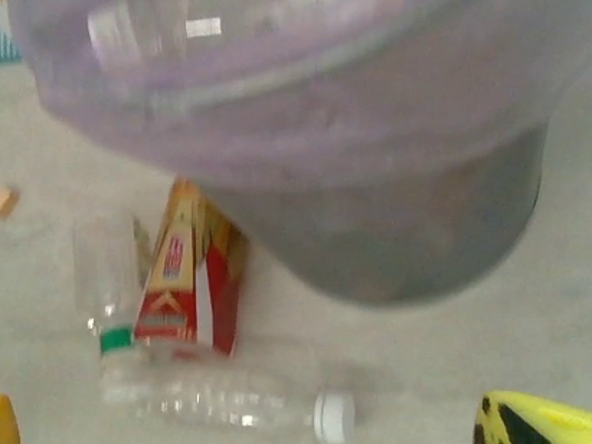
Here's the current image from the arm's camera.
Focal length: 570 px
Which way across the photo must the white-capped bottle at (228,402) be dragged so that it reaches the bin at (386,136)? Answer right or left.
Right

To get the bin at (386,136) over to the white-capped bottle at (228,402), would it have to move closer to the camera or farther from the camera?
Farther

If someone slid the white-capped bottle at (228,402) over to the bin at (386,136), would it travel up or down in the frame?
Up

